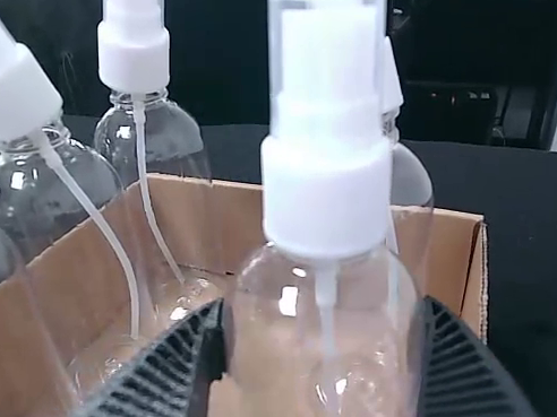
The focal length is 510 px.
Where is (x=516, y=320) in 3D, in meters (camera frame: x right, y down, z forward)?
(0.100, 0.047, 0.214)

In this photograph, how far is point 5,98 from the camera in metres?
0.13

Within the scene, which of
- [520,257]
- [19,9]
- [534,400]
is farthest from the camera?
[19,9]

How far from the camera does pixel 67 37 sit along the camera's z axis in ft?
1.85

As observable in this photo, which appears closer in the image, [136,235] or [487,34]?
[136,235]

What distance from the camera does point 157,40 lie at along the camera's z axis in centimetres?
16.1

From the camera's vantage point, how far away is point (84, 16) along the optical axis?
55.5cm

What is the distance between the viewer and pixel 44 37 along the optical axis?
1.842 ft

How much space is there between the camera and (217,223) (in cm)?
22.3

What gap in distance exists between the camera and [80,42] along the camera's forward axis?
568 millimetres

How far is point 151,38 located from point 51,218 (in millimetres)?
62

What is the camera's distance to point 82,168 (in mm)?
157

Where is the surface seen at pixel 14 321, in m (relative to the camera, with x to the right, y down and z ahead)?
(-0.075, 0.032, 0.147)

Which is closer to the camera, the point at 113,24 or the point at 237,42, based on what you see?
the point at 113,24

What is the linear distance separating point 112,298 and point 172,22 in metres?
0.45

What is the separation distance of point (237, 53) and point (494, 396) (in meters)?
0.57

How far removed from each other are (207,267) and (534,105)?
6.500 feet

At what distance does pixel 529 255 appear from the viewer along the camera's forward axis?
24.9 centimetres

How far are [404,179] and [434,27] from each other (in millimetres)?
1825

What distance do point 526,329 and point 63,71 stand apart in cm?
54.3

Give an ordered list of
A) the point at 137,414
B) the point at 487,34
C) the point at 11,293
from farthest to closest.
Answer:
the point at 487,34, the point at 11,293, the point at 137,414

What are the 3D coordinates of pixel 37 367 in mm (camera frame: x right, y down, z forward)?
(-77, 51, 165)

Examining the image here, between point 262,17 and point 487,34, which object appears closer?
point 262,17
